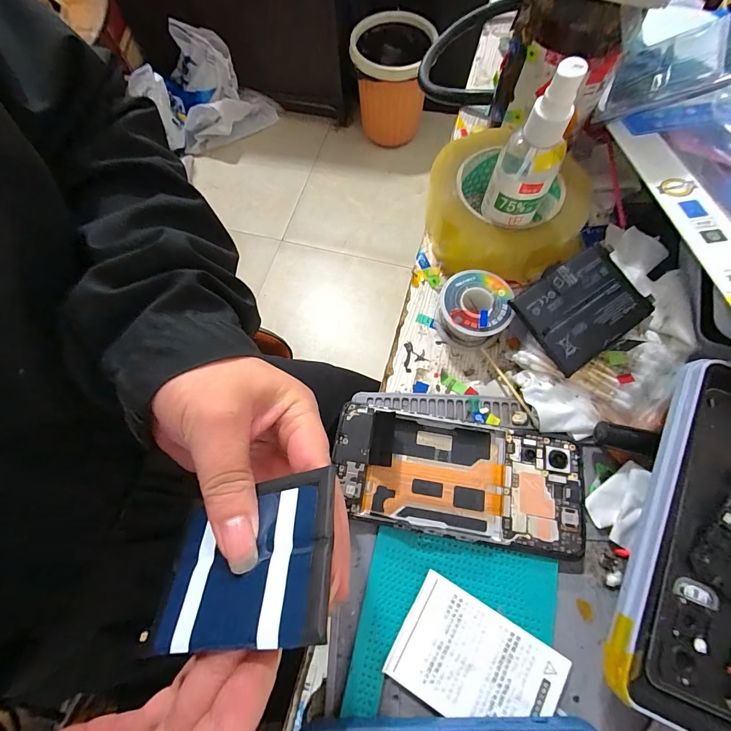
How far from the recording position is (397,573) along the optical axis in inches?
8.83

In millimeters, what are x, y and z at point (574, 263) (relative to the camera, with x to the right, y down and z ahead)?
(152, -74, 263)

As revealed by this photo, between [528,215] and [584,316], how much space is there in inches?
3.31

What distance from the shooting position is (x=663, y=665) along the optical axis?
0.183m

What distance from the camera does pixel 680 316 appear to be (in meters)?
0.253

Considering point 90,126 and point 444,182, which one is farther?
point 444,182

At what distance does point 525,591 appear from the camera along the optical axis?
0.721 feet

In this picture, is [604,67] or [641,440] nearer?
[641,440]

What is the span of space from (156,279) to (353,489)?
167 mm

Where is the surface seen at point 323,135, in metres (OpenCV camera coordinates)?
(-0.164, -0.889, 1.404)

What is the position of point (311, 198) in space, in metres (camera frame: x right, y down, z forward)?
(-0.195, -0.601, 1.301)

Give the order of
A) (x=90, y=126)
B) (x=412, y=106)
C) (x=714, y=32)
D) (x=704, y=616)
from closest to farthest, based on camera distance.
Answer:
(x=704, y=616)
(x=90, y=126)
(x=714, y=32)
(x=412, y=106)

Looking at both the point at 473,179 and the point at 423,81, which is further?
the point at 423,81

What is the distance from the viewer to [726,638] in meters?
0.185

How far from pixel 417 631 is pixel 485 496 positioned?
0.088 meters

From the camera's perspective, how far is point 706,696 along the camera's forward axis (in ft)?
0.589

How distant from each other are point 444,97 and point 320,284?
835 millimetres

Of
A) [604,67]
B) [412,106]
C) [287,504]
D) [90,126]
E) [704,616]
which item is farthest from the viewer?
[412,106]

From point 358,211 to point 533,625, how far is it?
4.243 feet

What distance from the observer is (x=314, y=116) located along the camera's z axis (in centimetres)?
139.9

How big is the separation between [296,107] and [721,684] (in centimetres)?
173.4

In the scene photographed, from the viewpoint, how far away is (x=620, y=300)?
26.2cm

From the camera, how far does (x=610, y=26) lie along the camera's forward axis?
24.1 centimetres
